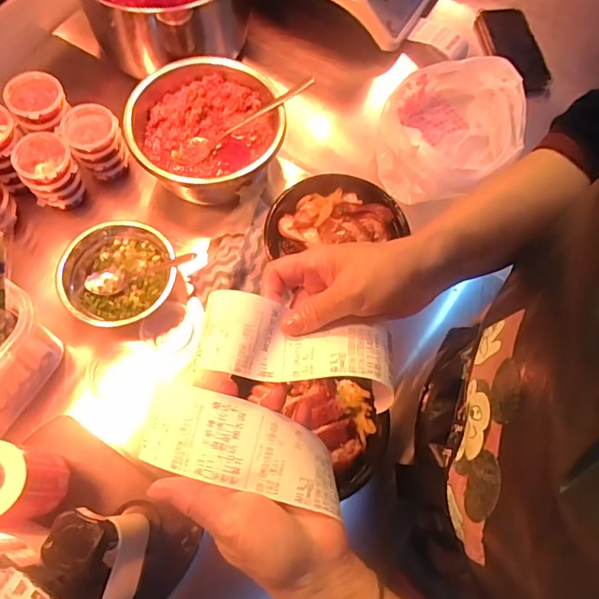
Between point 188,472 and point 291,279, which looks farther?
point 291,279

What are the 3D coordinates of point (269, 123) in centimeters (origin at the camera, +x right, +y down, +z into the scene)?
(-3.9, -22.9, 63.1)

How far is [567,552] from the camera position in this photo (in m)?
0.19

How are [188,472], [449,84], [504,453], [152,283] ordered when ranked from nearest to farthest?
[504,453]
[188,472]
[152,283]
[449,84]

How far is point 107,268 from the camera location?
0.59 metres

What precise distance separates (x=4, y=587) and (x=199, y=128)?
20.84 inches

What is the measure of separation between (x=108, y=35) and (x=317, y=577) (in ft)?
2.32

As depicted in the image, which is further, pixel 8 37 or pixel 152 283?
pixel 8 37

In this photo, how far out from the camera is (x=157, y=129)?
0.64m

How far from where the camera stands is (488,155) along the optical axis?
725 mm

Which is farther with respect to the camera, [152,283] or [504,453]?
[152,283]

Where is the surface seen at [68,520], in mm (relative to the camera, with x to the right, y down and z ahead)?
(-158, 152, 324)

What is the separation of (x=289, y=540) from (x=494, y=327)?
19.3 cm

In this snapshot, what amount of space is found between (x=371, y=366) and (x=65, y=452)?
0.36 m

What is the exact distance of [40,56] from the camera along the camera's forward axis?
0.77 meters

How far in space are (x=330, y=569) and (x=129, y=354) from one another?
0.38 metres

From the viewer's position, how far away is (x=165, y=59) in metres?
0.70

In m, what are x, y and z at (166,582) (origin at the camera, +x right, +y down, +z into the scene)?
(-0.132, 0.282, 0.470)

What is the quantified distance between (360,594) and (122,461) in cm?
32.1

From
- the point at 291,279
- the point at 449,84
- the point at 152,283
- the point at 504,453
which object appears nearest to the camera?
the point at 504,453

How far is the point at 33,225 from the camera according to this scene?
63.4cm

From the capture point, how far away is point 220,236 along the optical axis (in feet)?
2.08

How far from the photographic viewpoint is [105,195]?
26.58 inches
